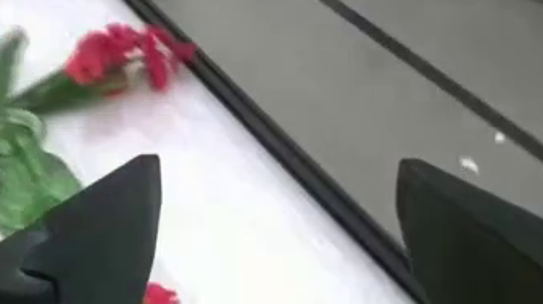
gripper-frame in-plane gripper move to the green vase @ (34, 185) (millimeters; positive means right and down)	-162, 155
